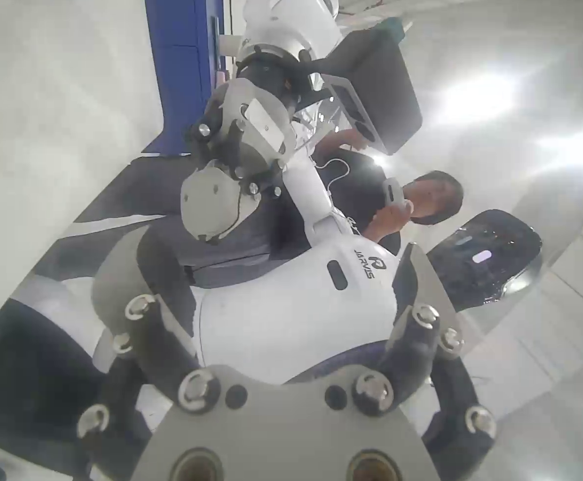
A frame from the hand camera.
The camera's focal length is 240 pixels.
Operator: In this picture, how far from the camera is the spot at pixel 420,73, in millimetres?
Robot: Somewhere near 5473 mm.
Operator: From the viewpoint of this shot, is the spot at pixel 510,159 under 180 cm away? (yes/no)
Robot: no
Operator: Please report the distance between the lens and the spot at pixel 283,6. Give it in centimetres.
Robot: Somewhere near 18.8 cm.
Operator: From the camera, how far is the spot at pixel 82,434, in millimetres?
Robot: Around 61 mm.
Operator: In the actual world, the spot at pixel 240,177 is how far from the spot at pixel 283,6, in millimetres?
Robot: The distance is about 165 mm.
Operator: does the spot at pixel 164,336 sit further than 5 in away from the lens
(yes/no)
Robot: no
